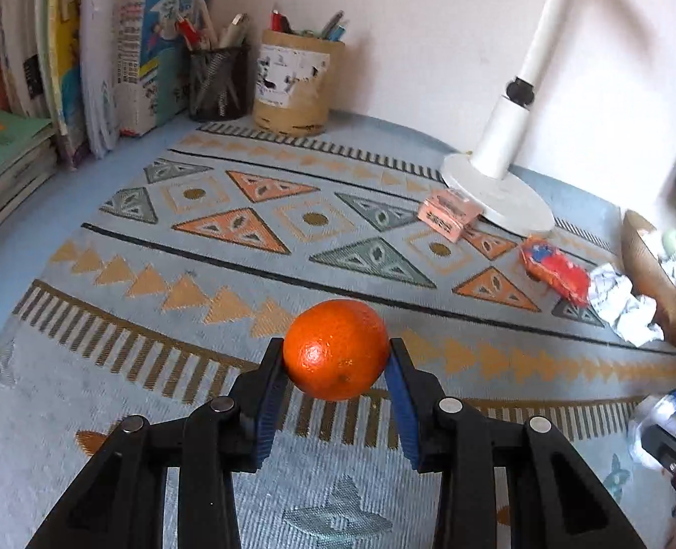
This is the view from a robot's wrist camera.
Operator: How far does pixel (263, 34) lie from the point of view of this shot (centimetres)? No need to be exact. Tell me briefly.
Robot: Approximately 25cm.
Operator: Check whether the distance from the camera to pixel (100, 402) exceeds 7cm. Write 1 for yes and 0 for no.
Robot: 1
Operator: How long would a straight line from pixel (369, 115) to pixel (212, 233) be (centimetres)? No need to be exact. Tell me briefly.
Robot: About 30cm, straight-line.
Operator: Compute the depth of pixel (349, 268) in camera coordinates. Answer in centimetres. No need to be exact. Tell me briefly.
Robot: About 20cm.
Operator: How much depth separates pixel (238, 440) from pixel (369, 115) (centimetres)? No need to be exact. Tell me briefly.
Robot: by 32cm
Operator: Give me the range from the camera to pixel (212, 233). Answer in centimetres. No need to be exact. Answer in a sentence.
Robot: I'd estimate 19cm.
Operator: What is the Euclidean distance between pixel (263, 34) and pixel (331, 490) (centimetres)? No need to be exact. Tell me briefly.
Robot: ~39cm
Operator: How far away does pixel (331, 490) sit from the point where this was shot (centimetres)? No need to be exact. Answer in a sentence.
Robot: I'd say 11cm.
